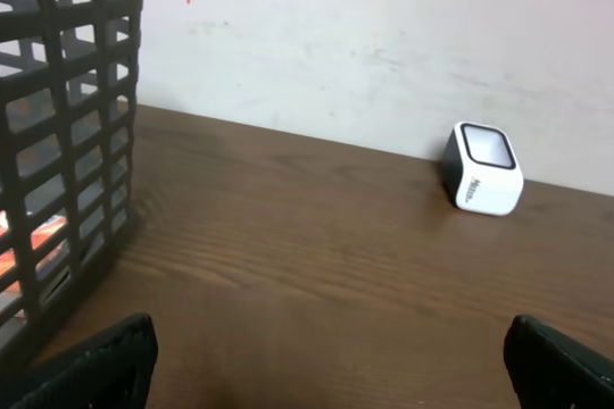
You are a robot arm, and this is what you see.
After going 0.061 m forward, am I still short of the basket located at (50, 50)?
yes
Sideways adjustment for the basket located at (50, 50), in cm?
left by 12.5 cm
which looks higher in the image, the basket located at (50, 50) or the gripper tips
the basket located at (50, 50)
